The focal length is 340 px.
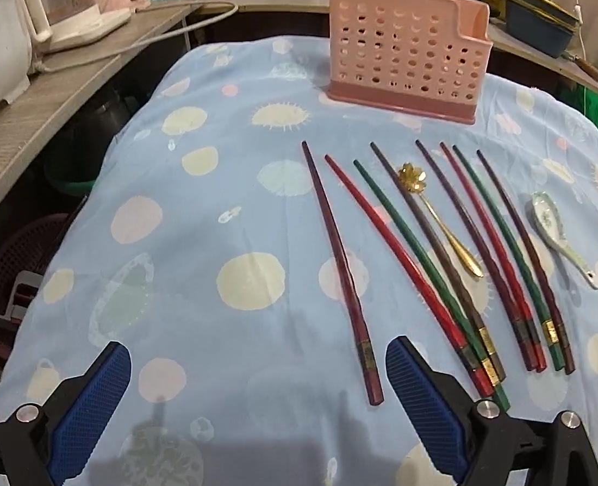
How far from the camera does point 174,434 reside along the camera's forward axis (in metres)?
0.158

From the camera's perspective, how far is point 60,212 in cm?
55.6

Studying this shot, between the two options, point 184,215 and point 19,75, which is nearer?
point 184,215

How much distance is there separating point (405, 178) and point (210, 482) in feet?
0.892

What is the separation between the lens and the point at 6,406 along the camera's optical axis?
146mm

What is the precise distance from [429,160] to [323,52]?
0.237 m

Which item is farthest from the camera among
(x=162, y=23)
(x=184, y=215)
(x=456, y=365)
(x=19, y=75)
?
(x=162, y=23)

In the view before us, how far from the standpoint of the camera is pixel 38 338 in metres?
0.182

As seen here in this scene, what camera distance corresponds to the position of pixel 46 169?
1.706 ft

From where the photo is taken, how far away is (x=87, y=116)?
1.607 feet

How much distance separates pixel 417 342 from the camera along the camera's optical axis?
0.659 ft

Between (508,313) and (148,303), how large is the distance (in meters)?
0.260

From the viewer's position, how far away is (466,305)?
213 millimetres

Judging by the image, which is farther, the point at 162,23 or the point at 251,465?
the point at 162,23

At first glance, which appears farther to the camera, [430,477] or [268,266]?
[268,266]

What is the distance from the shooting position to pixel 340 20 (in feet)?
0.985

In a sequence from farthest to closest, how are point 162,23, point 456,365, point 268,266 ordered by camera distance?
point 162,23 > point 268,266 > point 456,365

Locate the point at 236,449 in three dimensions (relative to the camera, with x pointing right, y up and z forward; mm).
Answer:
(-31, -114, 157)

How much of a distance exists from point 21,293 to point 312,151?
1.766 ft

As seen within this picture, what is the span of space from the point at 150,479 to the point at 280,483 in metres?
0.073

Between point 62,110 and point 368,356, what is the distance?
371 millimetres

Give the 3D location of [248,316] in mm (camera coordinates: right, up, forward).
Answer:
(-32, -47, 209)

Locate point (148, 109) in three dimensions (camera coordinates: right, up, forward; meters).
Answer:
(-0.181, 0.167, 0.360)
